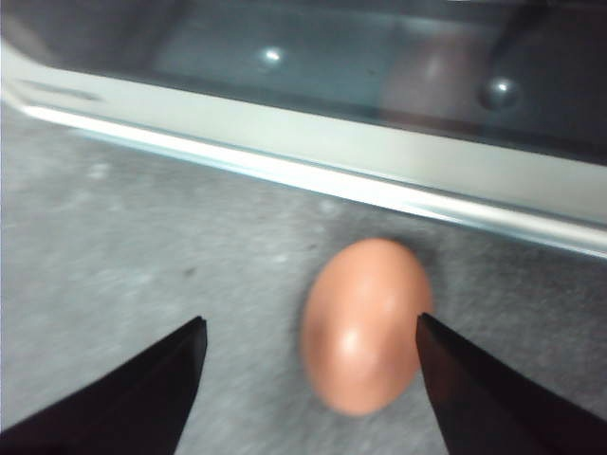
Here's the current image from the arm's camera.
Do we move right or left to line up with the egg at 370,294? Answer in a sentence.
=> I'd say right.
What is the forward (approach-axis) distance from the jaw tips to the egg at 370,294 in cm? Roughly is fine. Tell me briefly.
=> Something like 2 centimetres.
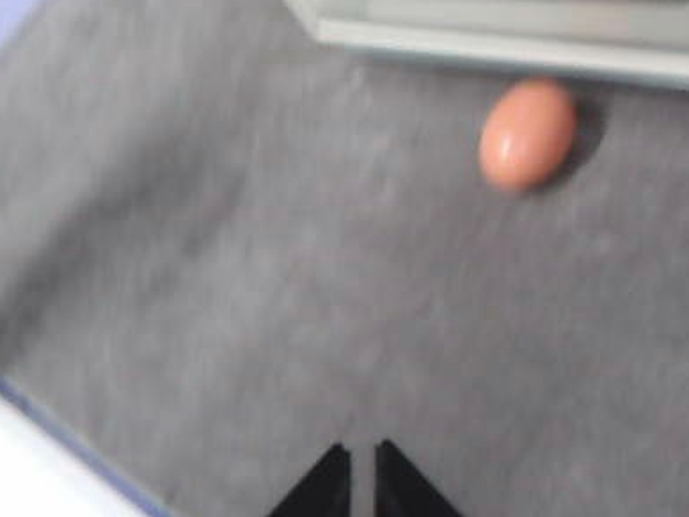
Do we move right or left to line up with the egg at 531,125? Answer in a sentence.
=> I'd say right.
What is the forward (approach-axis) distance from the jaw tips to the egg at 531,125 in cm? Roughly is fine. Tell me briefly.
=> Something like 28 centimetres.
